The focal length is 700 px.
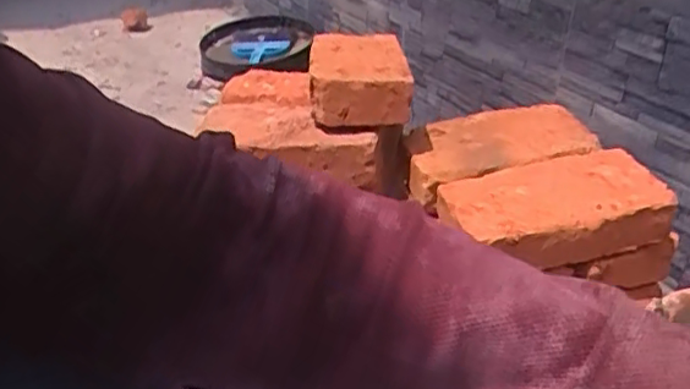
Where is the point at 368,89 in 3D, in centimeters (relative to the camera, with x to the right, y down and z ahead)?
(2.3, -10.1, 67.3)

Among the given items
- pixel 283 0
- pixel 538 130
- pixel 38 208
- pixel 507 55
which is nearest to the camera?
pixel 38 208

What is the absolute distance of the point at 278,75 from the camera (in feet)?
2.76

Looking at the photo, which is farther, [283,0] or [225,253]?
[283,0]

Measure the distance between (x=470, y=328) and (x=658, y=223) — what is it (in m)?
0.42

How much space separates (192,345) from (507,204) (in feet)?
1.31

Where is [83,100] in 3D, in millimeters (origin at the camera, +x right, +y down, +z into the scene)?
(-100, -36, 268)

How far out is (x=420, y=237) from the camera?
29.5 centimetres

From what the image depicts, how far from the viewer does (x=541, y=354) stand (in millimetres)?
277

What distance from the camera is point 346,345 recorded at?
30.6cm

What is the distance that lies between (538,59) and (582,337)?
0.88m

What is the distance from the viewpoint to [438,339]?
289 millimetres

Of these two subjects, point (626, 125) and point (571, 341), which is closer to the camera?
point (571, 341)

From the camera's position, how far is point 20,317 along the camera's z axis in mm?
284

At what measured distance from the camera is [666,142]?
932mm

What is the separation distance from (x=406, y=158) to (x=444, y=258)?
43.9cm

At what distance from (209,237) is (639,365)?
6.95 inches

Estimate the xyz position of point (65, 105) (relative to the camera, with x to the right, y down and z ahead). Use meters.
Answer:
(-0.102, -0.033, 0.256)

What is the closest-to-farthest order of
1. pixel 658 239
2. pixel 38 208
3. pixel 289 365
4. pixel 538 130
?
pixel 38 208 → pixel 289 365 → pixel 658 239 → pixel 538 130

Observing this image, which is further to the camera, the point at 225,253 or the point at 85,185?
the point at 225,253

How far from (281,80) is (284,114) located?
0.312 ft

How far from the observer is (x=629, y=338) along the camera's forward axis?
260 millimetres

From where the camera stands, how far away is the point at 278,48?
1.59m
